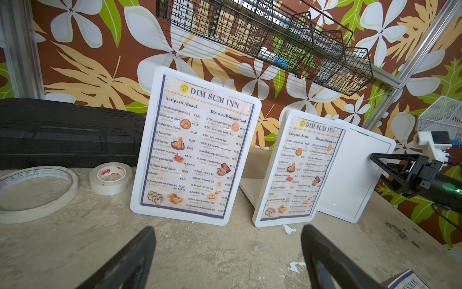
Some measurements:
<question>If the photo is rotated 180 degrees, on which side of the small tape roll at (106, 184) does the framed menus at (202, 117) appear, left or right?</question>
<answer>Left.</answer>
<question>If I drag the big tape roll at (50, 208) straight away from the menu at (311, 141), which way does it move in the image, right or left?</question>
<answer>Left.</answer>
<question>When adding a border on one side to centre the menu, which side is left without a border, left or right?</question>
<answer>Left.</answer>
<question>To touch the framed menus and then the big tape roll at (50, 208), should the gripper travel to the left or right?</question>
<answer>Left.</answer>
